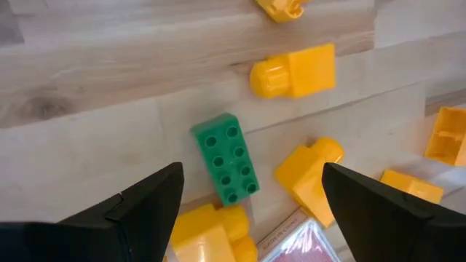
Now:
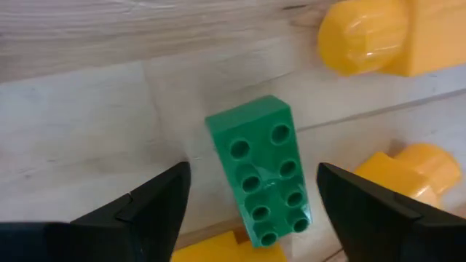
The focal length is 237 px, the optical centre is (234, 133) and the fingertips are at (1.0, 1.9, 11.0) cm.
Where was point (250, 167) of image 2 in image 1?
[217, 152]
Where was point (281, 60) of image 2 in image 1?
[232, 92]
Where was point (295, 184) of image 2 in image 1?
[245, 161]
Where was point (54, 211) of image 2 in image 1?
[99, 188]
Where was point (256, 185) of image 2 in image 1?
[221, 163]
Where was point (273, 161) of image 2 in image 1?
[230, 148]
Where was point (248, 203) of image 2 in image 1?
[218, 175]
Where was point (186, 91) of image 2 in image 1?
[179, 112]
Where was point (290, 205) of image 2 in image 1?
[243, 175]
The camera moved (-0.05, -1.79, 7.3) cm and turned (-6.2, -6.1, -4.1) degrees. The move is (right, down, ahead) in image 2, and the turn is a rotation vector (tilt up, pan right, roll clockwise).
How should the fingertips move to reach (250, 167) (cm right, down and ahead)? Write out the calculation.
Same point in image 1: (217, 152)
Lens distortion: small
Without the rotation = (217, 152) rotated by (6.2, 6.1, 4.1) degrees = (242, 126)
Parallax in y = 126 − 167 = -41 px
Pixels from centre = 126 − 133 = -7 px
Depth = (focal length × move down − pixels from centre × move ahead) / parallax = (237 × (-1.79) − (-7) × 7.3) / (-41) = (-424.23 − (-51.1)) / (-41) = -373.13 / (-41) = 9.1 cm
Right of the camera = (x − centre x) × depth / focal length = (250 − 234) × 9.1 / 237 = 0.6 cm
Down from the camera = (y − centre y) × depth / focal length = (167 − 133) × 9.1 / 237 = 1.3 cm
Offset = (right, down, depth) − fingertips = (0.6, 1.3, 9.1) − (1.0, 1.9, 11.0) = (-0.4, -0.6, -1.9) cm
Between the fingers? maybe
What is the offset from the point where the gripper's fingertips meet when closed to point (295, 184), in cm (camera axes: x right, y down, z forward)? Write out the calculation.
Same point in image 1: (245, 161)
Lens distortion: small
Without the rotation = (245, 161) rotated by (6.2, 6.1, 4.1) degrees = (269, 137)
Parallax in y = 137 − 184 = -47 px
Pixels from centre = 137 − 133 = 4 px
Depth = (focal length × move down − pixels from centre × move ahead) / parallax = (237 × (-1.79) − 4 × 7.3) / (-47) = (-424.23 − 29.2) / (-47) = -453.43 / (-47) = 9.6 cm
Right of the camera = (x − centre x) × depth / focal length = (295 − 234) × 9.6 / 237 = 2.5 cm
Down from the camera = (y − centre y) × depth / focal length = (184 − 133) × 9.6 / 237 = 2.1 cm
Offset = (right, down, depth) − fingertips = (2.5, 2.1, 9.6) − (1.0, 1.9, 11.0) = (1.5, 0.2, -1.4) cm
Between the fingers? yes
